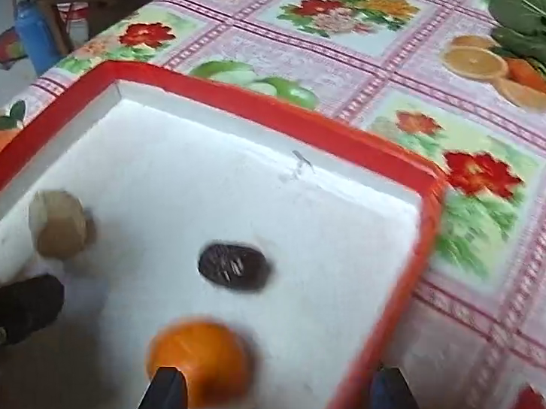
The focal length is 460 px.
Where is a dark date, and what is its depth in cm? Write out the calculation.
Location: (234, 266)
Opposite edges: (227, 289), (242, 244)
Apparent span = sqrt((242 - 227)**2 + (289 - 244)**2) = 47 px
Real span ~ 1.8 cm
Distance = focal length * real span / apparent span = 460 * 1.8 / 47 = 17.6 cm
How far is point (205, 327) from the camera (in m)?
0.15
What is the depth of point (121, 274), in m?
0.19
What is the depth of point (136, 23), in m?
0.30
